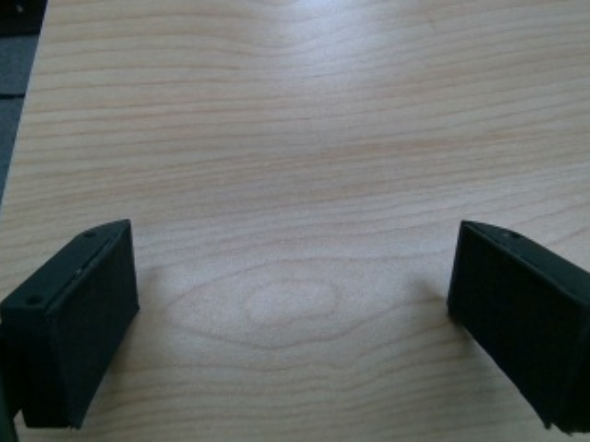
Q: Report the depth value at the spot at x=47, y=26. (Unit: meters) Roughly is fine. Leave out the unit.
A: 0.14
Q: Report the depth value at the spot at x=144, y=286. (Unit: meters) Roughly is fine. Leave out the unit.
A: 0.10
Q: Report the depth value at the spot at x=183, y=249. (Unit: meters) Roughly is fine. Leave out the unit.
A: 0.11
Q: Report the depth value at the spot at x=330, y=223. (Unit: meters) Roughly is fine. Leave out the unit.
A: 0.12
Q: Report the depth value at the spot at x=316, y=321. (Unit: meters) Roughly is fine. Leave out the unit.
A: 0.10
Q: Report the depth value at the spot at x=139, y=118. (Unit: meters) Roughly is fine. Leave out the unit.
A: 0.13
